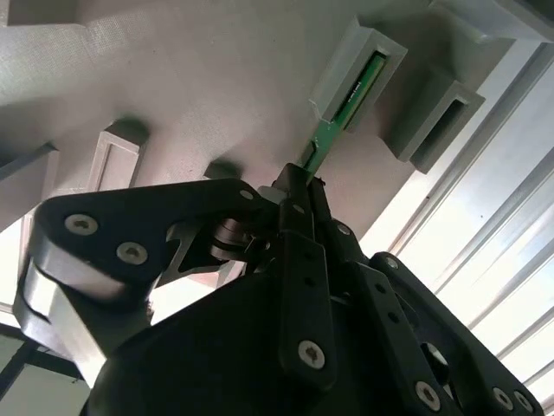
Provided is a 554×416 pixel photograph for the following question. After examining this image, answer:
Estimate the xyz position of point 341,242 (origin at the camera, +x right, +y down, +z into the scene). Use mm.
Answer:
(23, 13, 121)

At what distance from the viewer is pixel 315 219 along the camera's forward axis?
13.2 cm

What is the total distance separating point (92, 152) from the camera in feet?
0.54

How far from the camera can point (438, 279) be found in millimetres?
207

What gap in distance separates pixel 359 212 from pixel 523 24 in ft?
0.33

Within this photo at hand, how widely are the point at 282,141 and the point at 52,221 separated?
10.5cm

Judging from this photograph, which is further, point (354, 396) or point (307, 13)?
point (307, 13)

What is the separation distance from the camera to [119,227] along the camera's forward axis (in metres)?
0.08

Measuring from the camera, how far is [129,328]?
2.78 inches

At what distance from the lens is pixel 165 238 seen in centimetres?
8.3

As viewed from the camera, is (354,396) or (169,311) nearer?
(354,396)

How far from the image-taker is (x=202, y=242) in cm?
10.9

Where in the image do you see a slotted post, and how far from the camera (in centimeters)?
(363,53), 11.8 centimeters

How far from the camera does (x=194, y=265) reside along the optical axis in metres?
0.11

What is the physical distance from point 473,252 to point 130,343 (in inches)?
7.67

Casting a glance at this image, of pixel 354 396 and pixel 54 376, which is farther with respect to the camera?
pixel 54 376

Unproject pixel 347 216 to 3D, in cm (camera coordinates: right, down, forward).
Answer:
(3.7, 0.6, 17.8)
